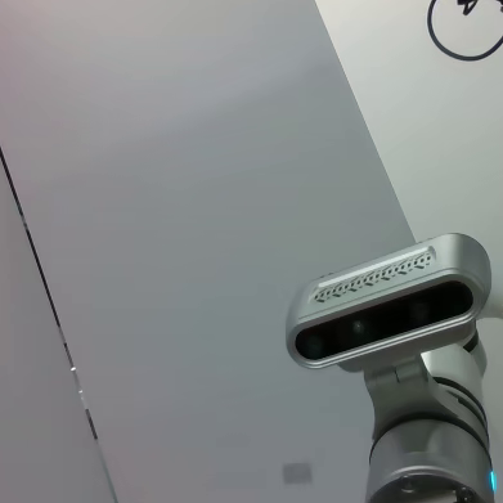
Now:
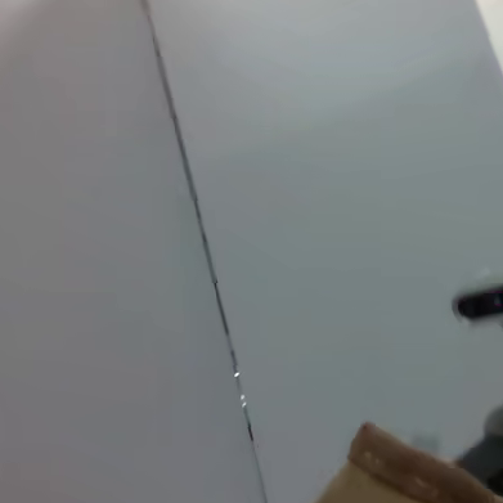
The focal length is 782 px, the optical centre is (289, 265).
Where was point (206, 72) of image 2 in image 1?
[29, 73]
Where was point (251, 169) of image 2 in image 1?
[90, 180]
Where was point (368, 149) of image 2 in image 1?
[218, 157]
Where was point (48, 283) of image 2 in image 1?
out of view
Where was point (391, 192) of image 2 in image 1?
[246, 202]
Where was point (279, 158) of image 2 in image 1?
[122, 168]
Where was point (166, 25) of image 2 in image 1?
out of view
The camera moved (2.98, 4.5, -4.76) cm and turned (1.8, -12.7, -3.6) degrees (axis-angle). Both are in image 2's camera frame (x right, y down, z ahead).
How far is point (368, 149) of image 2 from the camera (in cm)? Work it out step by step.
In image 1: (218, 157)
Lens distortion: small
With the camera's turn undone = (218, 157) rotated by (-1.8, 12.7, 3.6) degrees = (398, 183)
Parallax in y = 183 - 149 = 34 px
Pixels from centre = 183 - 265 = -82 px
Depth = (focal length · move down - pixels from centre · move ahead) / parallax = (782 · 4.5 - (-82) · (-4.76)) / 34 = (3519 - 390.32) / 34 = 3128.68 / 34 = 92.0 cm
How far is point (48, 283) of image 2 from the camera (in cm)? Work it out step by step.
In image 1: out of view, so can't triangulate
Estimated depth ≈ 76.1 cm
